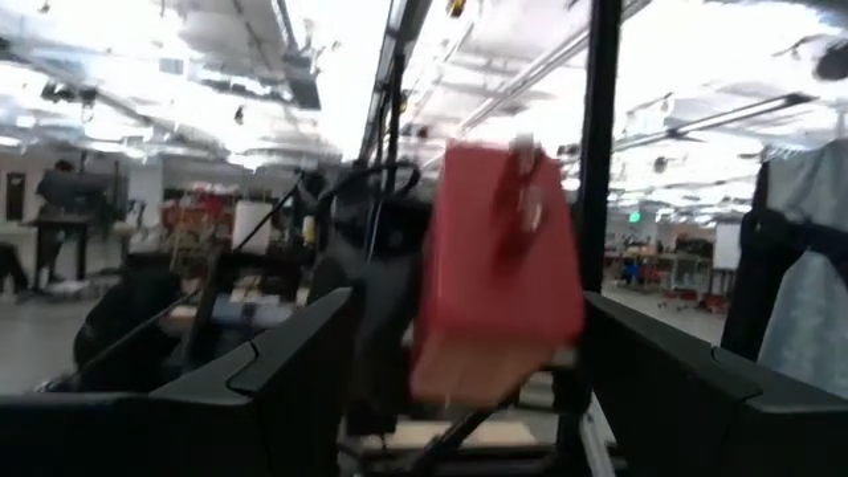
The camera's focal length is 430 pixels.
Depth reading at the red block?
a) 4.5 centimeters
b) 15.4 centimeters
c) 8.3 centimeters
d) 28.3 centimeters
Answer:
c
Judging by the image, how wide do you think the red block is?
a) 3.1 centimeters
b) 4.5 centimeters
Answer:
a
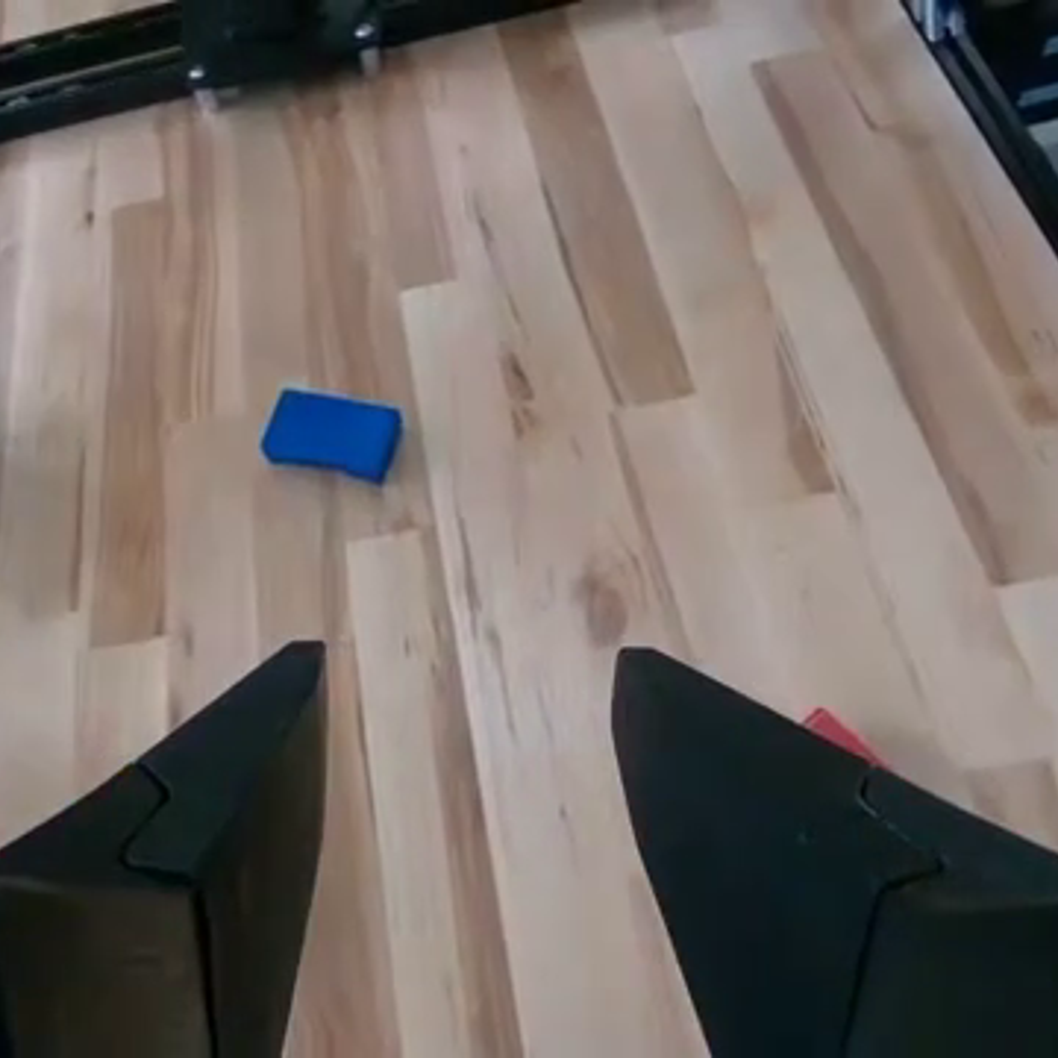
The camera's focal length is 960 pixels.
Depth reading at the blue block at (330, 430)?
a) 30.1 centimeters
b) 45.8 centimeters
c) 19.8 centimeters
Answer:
b
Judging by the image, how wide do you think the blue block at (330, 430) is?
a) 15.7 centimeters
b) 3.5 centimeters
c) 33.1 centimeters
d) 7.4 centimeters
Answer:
b
